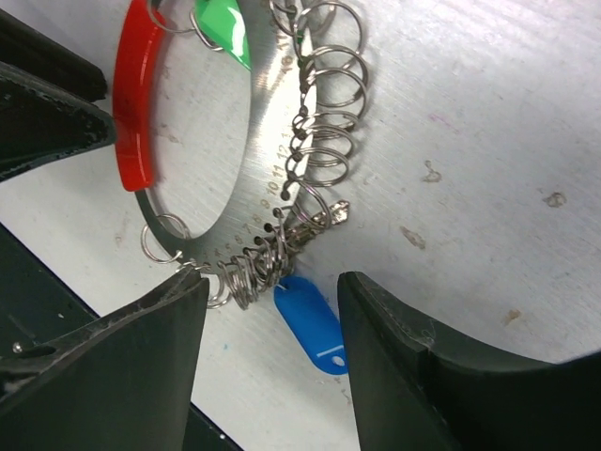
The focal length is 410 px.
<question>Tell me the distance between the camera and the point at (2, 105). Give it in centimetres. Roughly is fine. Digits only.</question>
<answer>13</answer>
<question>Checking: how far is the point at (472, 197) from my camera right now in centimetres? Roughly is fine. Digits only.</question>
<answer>14</answer>
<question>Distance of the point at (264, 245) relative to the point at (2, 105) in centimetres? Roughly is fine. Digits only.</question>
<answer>10</answer>
